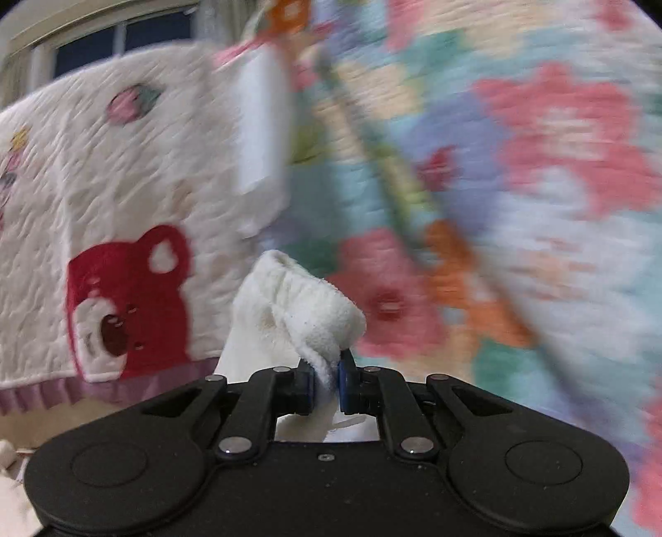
(1) Please compute the straight-line distance between the floral quilt at pixel x=516, y=186 and the red bear at pixel x=124, y=298.
Solution: 45.5 centimetres.
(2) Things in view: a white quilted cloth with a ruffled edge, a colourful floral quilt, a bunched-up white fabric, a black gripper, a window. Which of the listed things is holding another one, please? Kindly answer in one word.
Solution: Gripper
(3) What's the spatial distance between the surface at x=213, y=111 and the surface at x=371, y=212?
Solution: 24.8 centimetres.
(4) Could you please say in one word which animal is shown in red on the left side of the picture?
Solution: Bear
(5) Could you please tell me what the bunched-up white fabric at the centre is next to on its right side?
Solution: It is next to a colourful quilt with a flower pattern.
(6) Who is nearer to the camera, the floral quilt at pixel x=516, y=186 or the red bear at pixel x=124, y=298?
Solution: The floral quilt.
